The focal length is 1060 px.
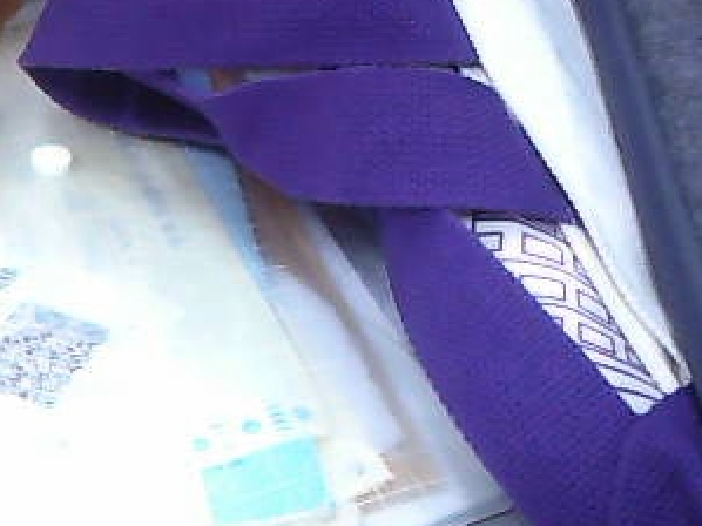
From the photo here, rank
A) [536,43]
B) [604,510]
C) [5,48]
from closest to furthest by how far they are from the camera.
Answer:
[604,510], [536,43], [5,48]

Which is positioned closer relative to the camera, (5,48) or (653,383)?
(653,383)

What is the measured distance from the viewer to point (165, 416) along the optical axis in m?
0.26

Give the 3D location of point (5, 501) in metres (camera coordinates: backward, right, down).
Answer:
(-0.243, -0.077, 0.053)

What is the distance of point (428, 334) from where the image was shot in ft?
0.82

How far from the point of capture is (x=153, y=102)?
336 millimetres

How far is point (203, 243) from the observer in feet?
1.01

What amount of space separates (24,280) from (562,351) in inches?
5.88

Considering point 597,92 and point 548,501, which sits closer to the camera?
point 548,501

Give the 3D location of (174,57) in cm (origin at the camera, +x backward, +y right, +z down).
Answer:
(-29.3, -4.9, -5.7)

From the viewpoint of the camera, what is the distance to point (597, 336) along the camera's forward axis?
23.5cm

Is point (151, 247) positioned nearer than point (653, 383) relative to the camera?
No

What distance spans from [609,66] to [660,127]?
0.04 m

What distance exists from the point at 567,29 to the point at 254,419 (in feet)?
0.47

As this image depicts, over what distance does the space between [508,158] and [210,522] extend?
10.9 centimetres

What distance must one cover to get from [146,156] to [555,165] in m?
0.14

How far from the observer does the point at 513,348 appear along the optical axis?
238mm

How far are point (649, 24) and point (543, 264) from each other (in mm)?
77

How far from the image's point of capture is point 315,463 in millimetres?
254

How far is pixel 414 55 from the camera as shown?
0.931ft

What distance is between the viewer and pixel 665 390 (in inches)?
9.07

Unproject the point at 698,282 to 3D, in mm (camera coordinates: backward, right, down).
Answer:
(-232, 75, 4)

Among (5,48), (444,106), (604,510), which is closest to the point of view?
(604,510)
